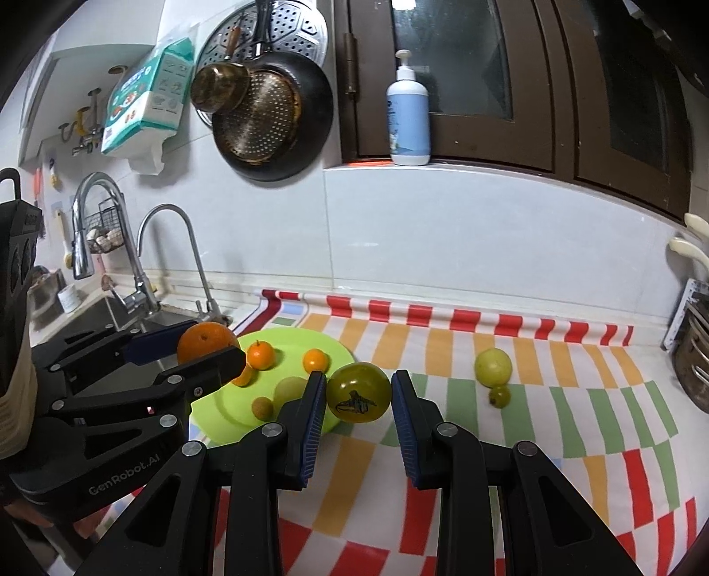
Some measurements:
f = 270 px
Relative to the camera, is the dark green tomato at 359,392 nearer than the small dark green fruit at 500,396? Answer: Yes
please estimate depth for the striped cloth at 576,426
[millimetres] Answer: Approx. 230 mm
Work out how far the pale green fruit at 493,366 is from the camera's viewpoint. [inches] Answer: Approx. 11.7 in
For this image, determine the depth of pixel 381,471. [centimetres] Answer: Approx. 23.0 cm
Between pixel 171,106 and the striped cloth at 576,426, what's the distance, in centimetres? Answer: Approx. 82.0 cm
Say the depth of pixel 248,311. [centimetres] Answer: Approx. 51.5 cm
